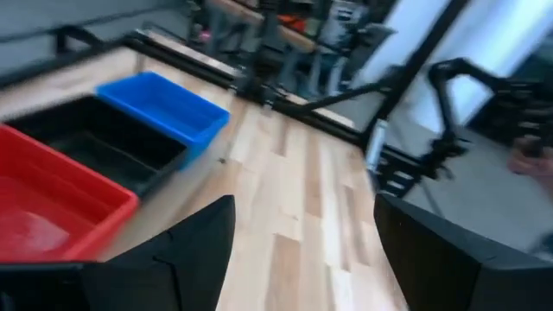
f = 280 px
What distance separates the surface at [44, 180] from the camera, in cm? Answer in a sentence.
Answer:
I'd say 27 cm.
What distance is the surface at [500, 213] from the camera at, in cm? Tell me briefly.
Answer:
Somewhere near 337 cm.
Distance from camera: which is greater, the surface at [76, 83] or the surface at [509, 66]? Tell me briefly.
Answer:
Looks like the surface at [509, 66].
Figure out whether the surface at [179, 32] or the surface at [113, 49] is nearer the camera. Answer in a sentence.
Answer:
The surface at [113, 49] is nearer the lens.
